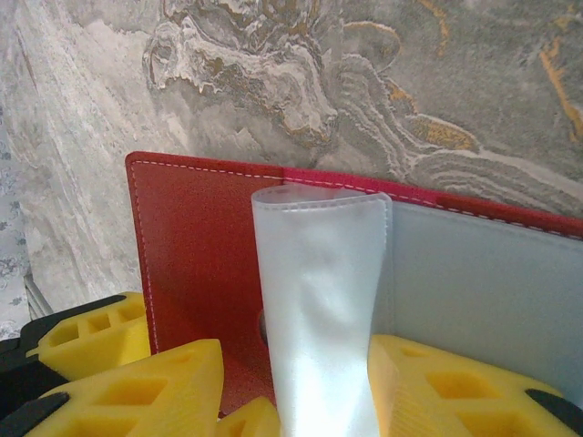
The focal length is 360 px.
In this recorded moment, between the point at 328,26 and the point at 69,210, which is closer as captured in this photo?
the point at 328,26

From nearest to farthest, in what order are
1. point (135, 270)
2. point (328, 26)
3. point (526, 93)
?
1. point (526, 93)
2. point (328, 26)
3. point (135, 270)

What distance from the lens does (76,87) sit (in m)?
0.21

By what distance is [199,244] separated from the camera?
11.6 cm

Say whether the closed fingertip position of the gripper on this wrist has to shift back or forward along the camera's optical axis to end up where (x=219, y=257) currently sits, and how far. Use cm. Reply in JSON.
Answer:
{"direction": "forward", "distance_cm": 2.0}

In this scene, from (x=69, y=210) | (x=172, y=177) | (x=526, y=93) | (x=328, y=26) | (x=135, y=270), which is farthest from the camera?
(x=69, y=210)

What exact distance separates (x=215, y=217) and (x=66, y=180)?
0.692 ft

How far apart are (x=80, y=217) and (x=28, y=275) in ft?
1.00

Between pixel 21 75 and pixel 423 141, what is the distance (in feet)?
1.10

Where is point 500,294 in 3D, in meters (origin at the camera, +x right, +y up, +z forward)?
(0.043, -0.016, 0.074)

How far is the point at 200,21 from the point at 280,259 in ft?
0.29

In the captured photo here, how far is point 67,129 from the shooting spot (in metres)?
0.24

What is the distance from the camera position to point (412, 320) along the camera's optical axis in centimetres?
8.8

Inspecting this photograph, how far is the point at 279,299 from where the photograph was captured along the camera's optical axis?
3.71 inches

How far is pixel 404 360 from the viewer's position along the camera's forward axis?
0.07 m

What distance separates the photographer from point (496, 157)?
7.1cm

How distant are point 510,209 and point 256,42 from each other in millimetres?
84

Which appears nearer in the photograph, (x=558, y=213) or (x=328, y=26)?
(x=558, y=213)

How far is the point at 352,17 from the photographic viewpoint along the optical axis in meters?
0.09

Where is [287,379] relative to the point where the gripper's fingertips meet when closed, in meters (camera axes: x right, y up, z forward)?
(-0.003, -0.011, 0.010)

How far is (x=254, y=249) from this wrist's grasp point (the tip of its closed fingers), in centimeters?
3.2

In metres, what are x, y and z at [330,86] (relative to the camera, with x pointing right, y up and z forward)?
(0.010, 0.035, 0.093)

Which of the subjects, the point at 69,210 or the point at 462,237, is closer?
the point at 462,237

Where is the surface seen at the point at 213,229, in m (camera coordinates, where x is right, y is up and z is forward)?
(-0.025, -0.003, 0.111)

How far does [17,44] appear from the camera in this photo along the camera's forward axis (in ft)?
0.89

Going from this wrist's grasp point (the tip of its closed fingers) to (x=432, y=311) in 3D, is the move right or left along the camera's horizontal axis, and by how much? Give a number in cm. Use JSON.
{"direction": "right", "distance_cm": 3.2}

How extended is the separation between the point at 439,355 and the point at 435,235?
0.086 feet
